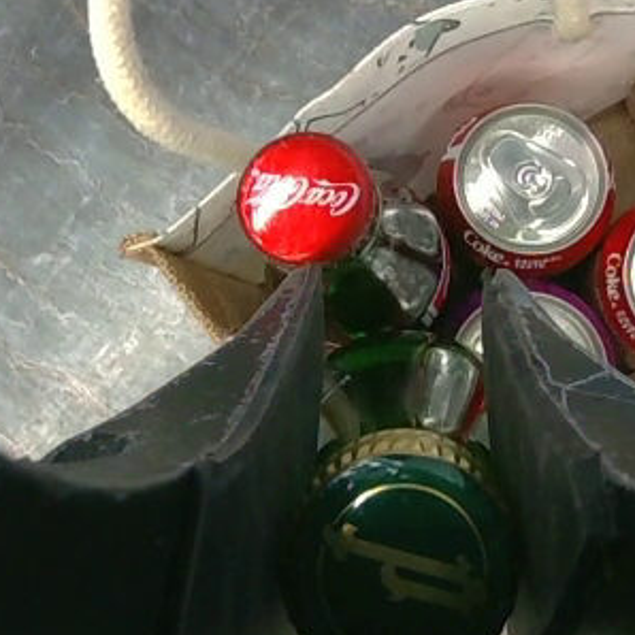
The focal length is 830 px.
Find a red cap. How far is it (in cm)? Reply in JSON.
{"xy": [310, 194], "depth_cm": 15.6}
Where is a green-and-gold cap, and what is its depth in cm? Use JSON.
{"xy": [399, 589], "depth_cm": 9.6}
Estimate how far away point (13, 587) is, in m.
0.04
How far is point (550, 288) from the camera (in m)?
0.29
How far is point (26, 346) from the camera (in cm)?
40.2
